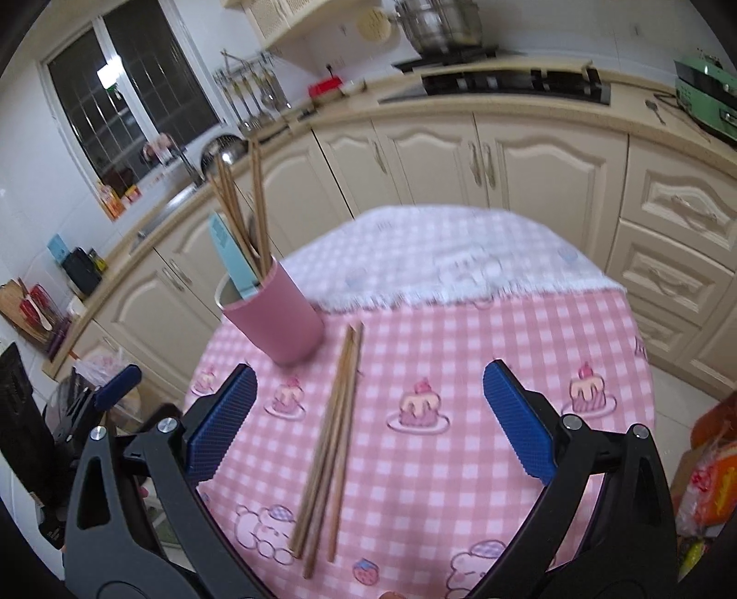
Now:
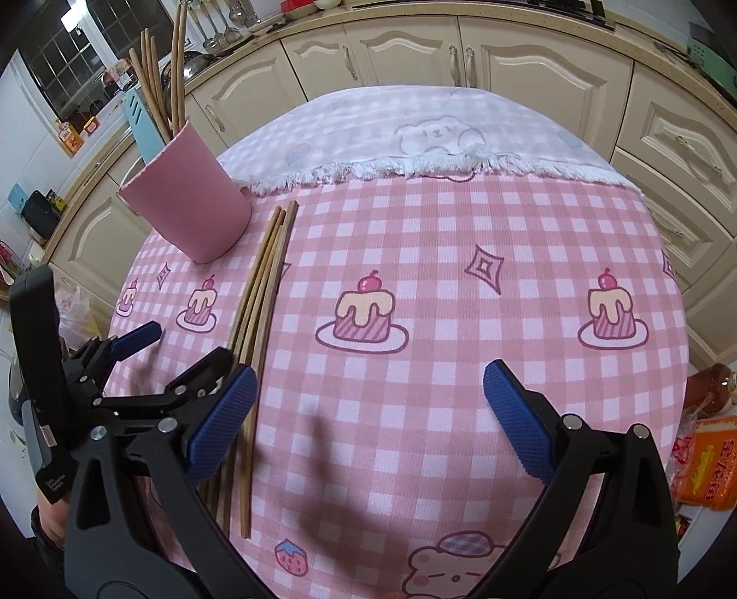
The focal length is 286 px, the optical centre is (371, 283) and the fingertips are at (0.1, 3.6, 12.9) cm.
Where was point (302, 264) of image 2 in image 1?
[372, 373]
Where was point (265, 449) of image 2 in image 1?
[350, 498]
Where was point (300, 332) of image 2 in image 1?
[375, 421]
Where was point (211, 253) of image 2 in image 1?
[294, 359]
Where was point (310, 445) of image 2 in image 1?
[384, 493]
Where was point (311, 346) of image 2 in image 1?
[384, 430]
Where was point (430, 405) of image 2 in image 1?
[464, 463]
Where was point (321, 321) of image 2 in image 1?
[390, 413]
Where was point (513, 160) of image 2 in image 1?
[522, 284]
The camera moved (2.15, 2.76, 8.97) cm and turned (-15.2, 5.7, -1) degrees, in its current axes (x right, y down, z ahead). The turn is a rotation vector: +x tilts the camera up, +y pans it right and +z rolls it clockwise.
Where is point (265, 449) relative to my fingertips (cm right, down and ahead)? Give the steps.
Match in image 1: (350, 498)
Lens distortion: too large to triangulate
Depth ≈ 13.9 cm
Right of the camera ≈ -6.2 cm
Down from the camera ≈ 9.8 cm
From the fingertips = (right, down, depth) - fingertips = (-6.2, 9.8, 13.9) - (0.1, 3.6, 12.9) = (-6.3, 6.2, 1.0) cm
Between the fingers? no
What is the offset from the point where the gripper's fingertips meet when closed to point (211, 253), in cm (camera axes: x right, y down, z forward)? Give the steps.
Match in image 1: (294, 359)
Lens distortion: too large to triangulate
Depth ≈ 22.3 cm
Right of the camera ≈ -14.1 cm
Down from the camera ≈ -2.7 cm
From the fingertips = (right, down, depth) - fingertips = (-14.1, -2.7, 22.3) - (0.1, 3.6, 12.9) = (-14.2, -6.3, 9.4) cm
Between the fingers? no
